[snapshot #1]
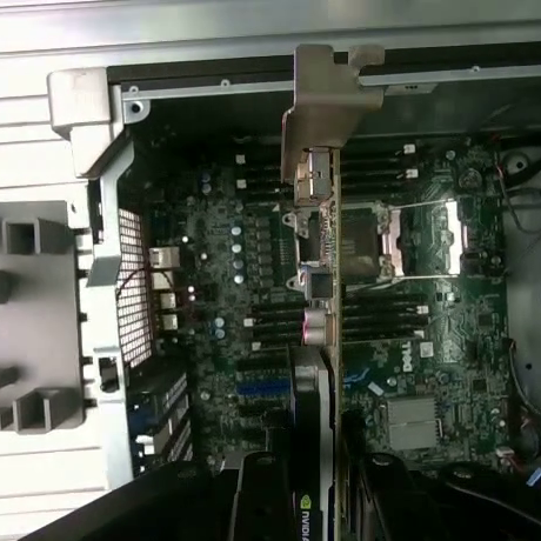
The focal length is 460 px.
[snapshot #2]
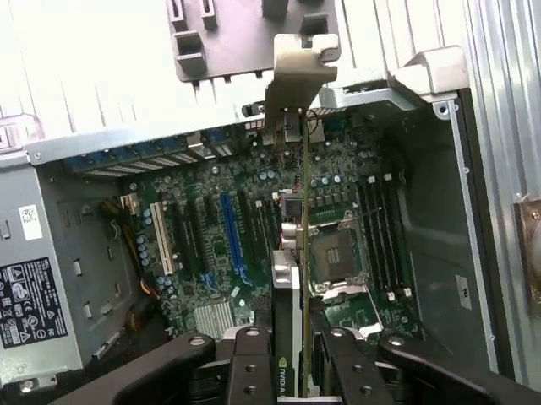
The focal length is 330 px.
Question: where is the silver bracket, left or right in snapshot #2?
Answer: Right

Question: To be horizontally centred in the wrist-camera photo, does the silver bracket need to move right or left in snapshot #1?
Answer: Right

